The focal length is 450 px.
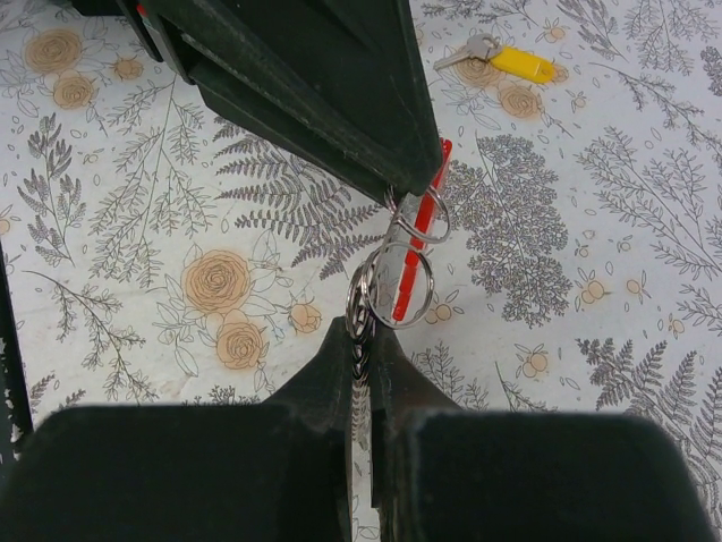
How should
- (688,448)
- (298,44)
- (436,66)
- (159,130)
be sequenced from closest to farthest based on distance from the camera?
(298,44) → (688,448) → (159,130) → (436,66)

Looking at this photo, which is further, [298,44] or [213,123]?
[213,123]

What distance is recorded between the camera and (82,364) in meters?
0.24

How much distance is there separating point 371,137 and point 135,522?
0.10m

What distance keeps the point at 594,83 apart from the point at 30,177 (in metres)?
0.39

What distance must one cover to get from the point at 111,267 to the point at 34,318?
1.94 inches

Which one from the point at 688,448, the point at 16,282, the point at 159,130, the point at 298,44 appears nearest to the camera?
the point at 298,44

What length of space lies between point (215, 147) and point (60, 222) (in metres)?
0.10

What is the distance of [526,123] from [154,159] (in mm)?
249

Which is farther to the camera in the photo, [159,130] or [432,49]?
[432,49]

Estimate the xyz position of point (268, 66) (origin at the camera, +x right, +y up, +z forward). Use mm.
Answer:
(-21, 46, 100)

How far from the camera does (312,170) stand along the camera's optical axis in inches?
11.28

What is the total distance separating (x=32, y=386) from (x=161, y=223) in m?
0.11

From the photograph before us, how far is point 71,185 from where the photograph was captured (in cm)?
27.9

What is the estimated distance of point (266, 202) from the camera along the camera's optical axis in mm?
278

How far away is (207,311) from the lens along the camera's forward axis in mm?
255

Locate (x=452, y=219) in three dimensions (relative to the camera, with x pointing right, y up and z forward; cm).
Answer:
(5.7, 3.2, 27.8)

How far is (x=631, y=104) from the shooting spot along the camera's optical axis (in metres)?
0.31

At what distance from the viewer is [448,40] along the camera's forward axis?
1.065 ft

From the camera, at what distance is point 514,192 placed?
0.28 m

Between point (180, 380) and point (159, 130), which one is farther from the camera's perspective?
point (159, 130)

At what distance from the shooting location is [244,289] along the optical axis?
26.0 cm

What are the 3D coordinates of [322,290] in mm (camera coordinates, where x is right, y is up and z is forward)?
(-23, -12, 261)
